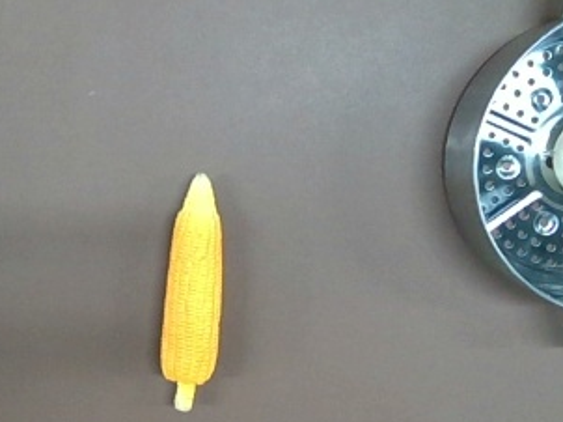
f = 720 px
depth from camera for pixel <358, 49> 62.9 cm or so.
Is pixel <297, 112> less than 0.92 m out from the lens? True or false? true
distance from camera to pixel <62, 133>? The camera is 61.9 cm from pixel <62, 133>.
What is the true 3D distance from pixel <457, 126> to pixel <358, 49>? Around 10.4 cm.
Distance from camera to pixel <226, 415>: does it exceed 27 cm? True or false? true
